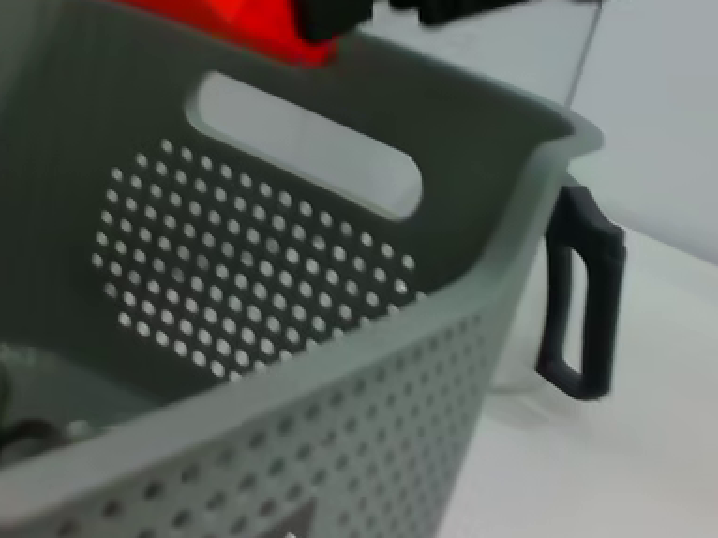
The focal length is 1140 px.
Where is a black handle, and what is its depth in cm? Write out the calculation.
Location: (580, 229)
Edge pixels: (575, 397), (589, 192)
Size in the image = √((589 - 575)² + (397 - 192)²) = 205 px
Physical size ≈ 10.6 cm
Distance = focal length · physical size / size in the image = 1140 · 10.6 / 205 = 58.9 cm
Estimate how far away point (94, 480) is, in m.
0.19
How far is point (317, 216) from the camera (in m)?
0.45
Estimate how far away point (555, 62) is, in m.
0.98
